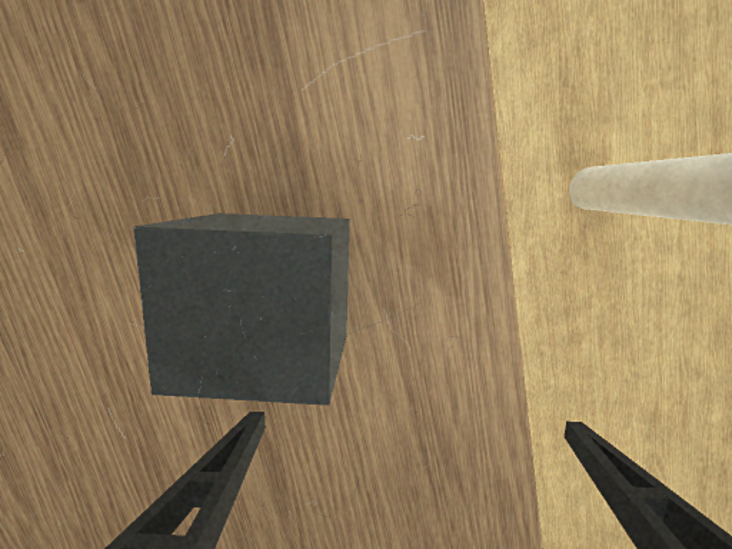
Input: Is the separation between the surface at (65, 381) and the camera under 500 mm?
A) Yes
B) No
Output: A) Yes
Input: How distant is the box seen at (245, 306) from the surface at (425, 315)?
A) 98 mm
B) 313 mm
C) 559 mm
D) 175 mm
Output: A) 98 mm
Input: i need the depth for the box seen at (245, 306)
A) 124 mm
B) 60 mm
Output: A) 124 mm
